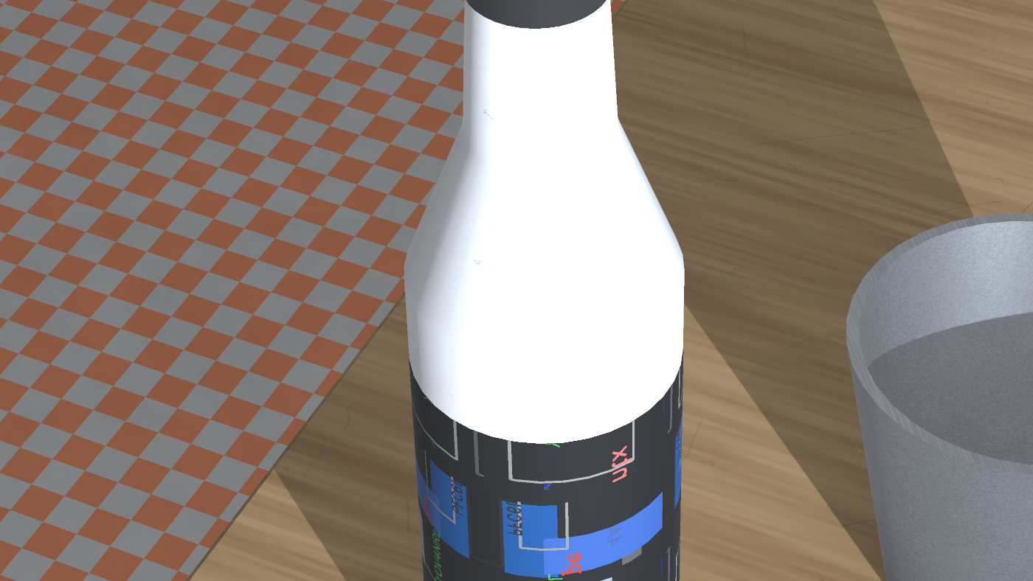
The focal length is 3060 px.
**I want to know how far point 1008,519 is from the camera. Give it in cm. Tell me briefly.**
It's 70.3 cm away.

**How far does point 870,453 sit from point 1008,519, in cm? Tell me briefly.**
Straight line: 4.2 cm.

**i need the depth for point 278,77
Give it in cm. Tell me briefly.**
238.9 cm or so.

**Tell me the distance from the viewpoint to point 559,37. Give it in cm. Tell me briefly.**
The camera is 59.5 cm from point 559,37.

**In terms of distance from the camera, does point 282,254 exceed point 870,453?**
yes

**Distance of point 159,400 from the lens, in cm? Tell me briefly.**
Looks like 212.6 cm.

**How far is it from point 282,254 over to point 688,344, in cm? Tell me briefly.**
Close to 141.8 cm.

